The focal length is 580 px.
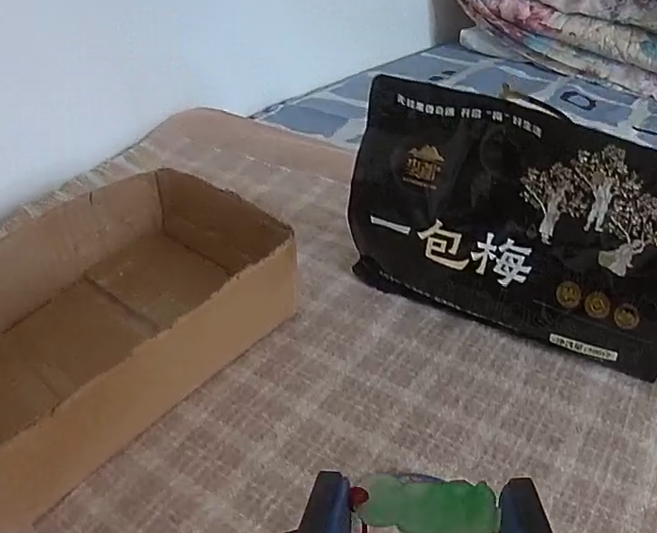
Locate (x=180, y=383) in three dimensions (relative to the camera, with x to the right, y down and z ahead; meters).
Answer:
(-0.087, 0.065, 0.323)

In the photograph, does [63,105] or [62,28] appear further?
[63,105]

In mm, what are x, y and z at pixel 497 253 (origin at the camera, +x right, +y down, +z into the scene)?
(108, -9, 361)

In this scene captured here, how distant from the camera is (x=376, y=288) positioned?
42.2cm

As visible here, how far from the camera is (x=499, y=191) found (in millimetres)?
351

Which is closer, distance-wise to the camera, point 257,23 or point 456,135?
point 456,135

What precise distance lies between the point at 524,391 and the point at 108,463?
0.25m

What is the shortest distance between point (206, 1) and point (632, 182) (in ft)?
1.81

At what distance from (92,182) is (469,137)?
398 millimetres

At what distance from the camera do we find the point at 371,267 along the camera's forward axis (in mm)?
425

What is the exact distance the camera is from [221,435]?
1.022ft

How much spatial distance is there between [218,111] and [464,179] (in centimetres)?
40.9

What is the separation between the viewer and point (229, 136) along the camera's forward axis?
64.0cm

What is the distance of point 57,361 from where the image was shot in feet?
1.17

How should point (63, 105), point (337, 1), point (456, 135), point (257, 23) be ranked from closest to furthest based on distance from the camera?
point (456, 135) < point (63, 105) < point (257, 23) < point (337, 1)

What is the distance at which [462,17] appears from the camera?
3.930 ft

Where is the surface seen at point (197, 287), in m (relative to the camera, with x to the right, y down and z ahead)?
(-0.096, 0.014, 0.415)

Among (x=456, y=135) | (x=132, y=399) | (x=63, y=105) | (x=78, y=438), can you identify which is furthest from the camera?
(x=63, y=105)

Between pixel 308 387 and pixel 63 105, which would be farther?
pixel 63 105

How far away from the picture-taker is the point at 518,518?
95 millimetres

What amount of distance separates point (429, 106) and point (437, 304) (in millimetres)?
141

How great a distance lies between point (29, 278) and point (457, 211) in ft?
1.01

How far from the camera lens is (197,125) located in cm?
65.6
